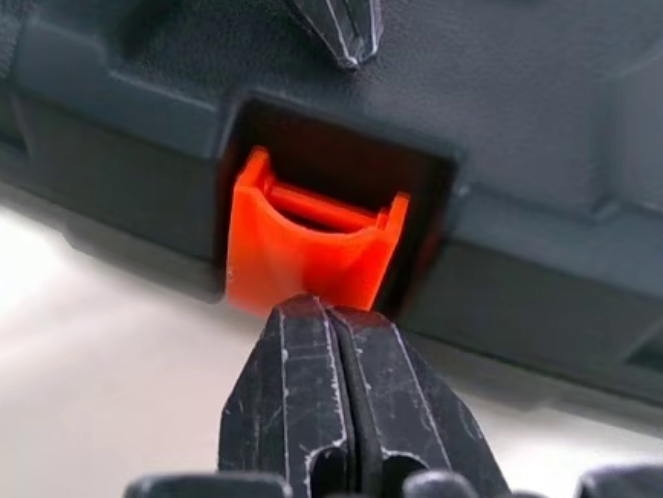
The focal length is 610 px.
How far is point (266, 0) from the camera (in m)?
0.10
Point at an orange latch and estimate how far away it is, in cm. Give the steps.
Position in the image: (312, 243)
Edges: (230, 221), (386, 272)
Size in the image = √((386 - 230)² + (272 - 221)²) = 164 px
Real size ≈ 2.6 cm
Distance from the camera = focal length · real size / size in the image = 610 · 2.6 / 164 = 9.7 cm
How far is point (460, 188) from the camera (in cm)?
8.9
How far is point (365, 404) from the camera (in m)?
0.07
